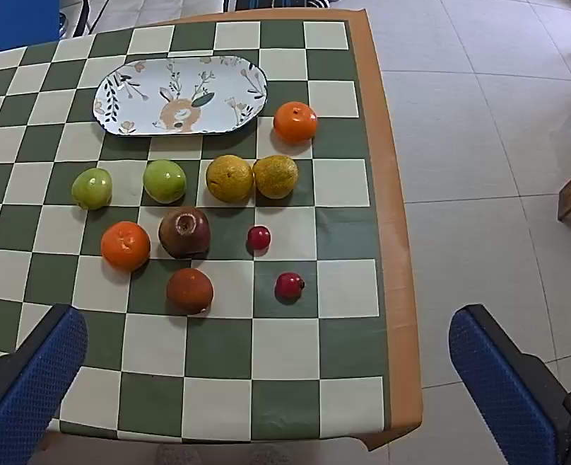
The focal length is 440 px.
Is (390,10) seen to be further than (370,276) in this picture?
Yes

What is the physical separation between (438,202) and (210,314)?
1085 mm

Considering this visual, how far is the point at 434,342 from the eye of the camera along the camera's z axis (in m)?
1.218

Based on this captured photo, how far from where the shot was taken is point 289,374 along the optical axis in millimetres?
499

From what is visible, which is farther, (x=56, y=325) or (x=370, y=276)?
(x=370, y=276)

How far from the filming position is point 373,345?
0.512 metres

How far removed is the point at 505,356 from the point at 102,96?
68.6 centimetres

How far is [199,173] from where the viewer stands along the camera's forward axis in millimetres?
604

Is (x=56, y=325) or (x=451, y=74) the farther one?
(x=451, y=74)

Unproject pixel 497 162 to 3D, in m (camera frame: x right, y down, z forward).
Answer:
(0.791, -0.242, 1.472)

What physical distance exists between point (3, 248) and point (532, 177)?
64.61 inches

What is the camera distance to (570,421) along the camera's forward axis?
0.226 feet

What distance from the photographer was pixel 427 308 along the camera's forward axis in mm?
1260

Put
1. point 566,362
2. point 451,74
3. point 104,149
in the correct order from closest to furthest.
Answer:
point 104,149
point 566,362
point 451,74

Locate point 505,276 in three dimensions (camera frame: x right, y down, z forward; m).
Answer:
(0.721, 0.159, 1.298)

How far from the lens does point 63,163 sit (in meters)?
0.608

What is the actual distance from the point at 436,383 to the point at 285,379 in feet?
2.776

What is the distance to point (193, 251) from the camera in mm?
526

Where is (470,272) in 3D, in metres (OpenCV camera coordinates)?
(0.590, 0.137, 1.304)

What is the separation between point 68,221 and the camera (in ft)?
1.868

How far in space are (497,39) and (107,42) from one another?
71.09 inches

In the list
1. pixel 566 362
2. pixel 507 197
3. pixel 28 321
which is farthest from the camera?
pixel 507 197

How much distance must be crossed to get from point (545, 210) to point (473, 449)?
0.871m
